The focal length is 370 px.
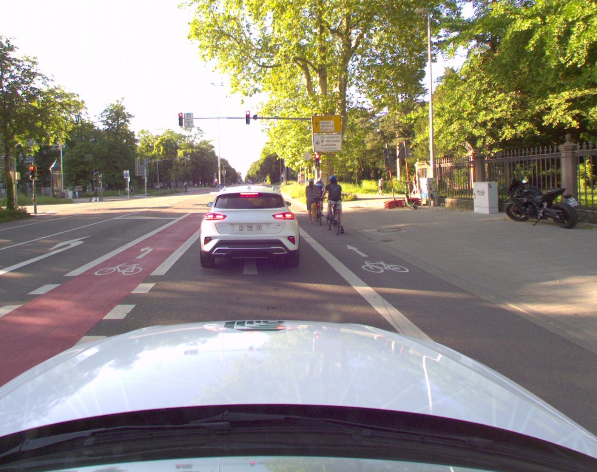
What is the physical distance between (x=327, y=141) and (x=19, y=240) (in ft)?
55.4

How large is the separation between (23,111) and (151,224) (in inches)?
416

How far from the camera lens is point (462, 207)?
15010 mm

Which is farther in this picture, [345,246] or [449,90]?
[449,90]

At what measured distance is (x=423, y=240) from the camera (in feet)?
30.9

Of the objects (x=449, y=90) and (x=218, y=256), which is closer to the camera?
(x=218, y=256)

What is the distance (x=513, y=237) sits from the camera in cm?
896

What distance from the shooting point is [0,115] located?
15.7m

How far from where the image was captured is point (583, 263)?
6.63m

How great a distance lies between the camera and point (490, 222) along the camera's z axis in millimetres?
11179

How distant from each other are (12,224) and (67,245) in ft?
32.3

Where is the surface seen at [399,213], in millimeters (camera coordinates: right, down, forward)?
(3856, -942, 15111)

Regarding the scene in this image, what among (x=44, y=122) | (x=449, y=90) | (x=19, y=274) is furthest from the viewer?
(x=44, y=122)

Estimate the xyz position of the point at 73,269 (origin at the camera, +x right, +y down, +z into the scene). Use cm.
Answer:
(-413, 62, 635)

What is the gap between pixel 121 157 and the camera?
198 feet

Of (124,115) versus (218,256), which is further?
(124,115)

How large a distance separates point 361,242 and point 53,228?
438 inches

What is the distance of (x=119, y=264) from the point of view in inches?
268

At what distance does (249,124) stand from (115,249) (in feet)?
49.5

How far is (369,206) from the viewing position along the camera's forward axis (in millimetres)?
19410

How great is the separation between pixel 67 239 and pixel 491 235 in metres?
11.1

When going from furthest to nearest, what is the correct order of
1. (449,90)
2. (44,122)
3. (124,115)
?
(124,115), (44,122), (449,90)

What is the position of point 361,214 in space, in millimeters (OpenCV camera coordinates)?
(2553, -948, 15949)
